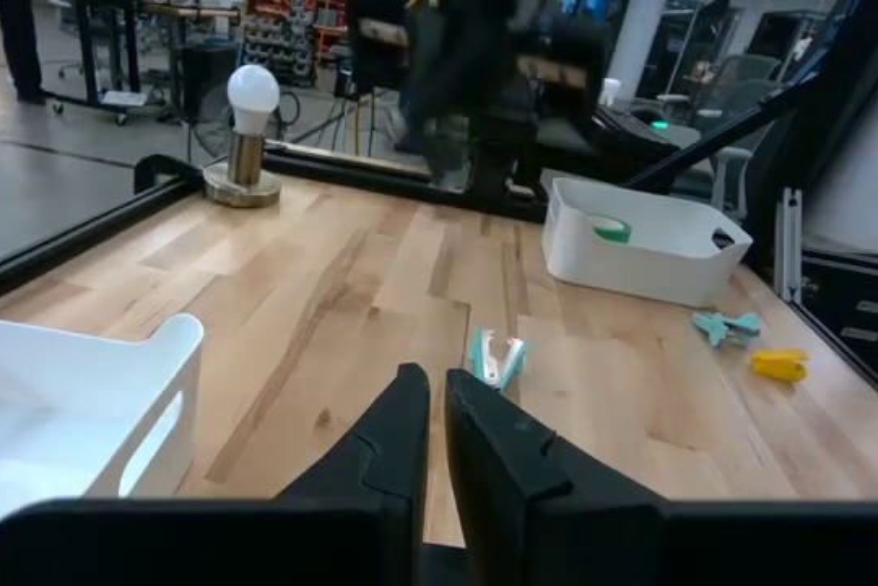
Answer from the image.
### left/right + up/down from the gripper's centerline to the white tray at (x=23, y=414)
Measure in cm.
Left: 23.3 centimetres and down: 11.9 centimetres

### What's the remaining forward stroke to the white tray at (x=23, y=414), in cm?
Approx. 17.7 centimetres

